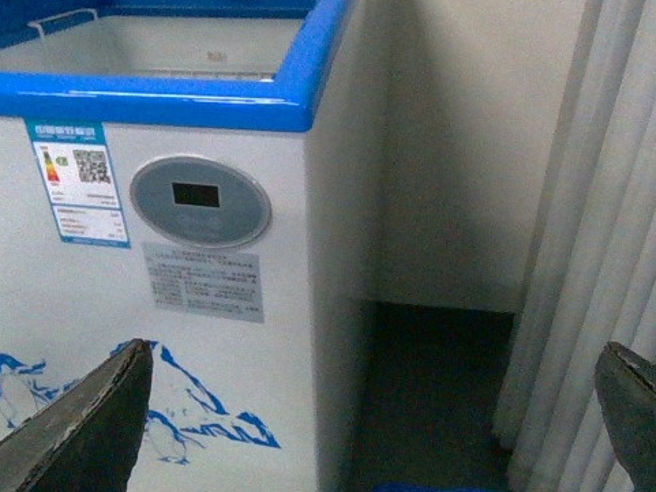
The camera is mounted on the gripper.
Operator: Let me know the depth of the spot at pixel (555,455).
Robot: approx. 843 millimetres
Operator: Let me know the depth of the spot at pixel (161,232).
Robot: approx. 448 millimetres
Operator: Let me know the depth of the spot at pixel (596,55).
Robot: approx. 657 millimetres
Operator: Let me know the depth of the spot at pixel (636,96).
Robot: approx. 585 millimetres
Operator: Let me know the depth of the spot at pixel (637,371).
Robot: approx. 89 millimetres
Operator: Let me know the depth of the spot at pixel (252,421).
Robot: approx. 556 millimetres
